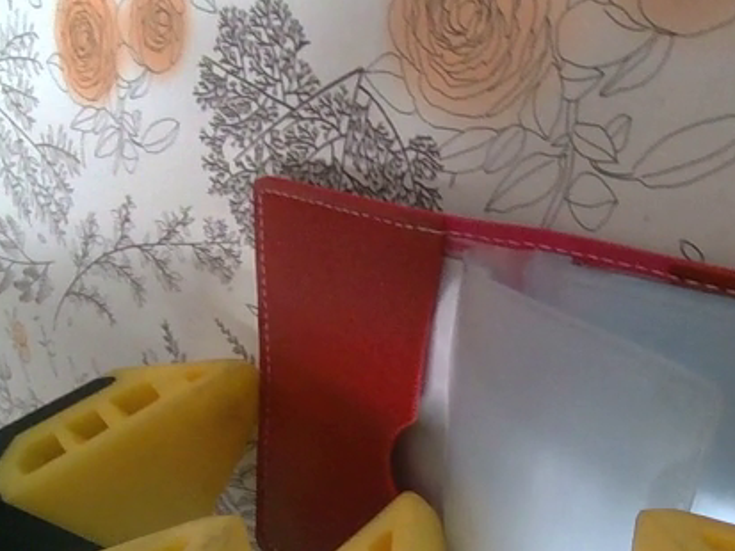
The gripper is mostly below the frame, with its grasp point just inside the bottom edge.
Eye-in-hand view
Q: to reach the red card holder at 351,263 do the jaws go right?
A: nope
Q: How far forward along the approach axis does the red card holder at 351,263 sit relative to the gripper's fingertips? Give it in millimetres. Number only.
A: 69
